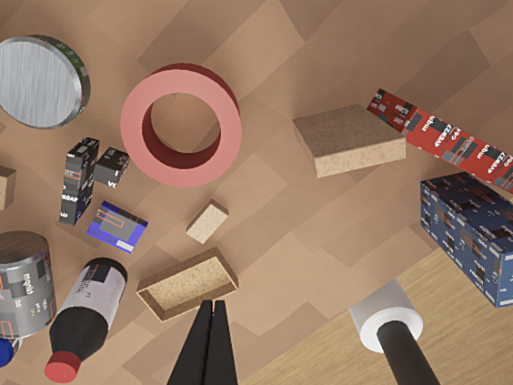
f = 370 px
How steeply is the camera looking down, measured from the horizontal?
64 deg
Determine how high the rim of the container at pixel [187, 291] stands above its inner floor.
0.8 inches
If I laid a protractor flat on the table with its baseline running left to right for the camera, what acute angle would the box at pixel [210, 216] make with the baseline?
50 deg
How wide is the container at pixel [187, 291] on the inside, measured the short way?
2.3 inches
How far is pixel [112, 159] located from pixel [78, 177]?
1.5 inches
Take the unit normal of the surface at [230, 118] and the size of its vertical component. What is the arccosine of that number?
0 deg
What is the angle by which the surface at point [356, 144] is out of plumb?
1 deg
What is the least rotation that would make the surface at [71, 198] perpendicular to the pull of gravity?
1 deg
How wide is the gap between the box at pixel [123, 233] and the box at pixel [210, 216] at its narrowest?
1.8 inches
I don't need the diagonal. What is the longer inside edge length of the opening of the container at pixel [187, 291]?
4.5 inches
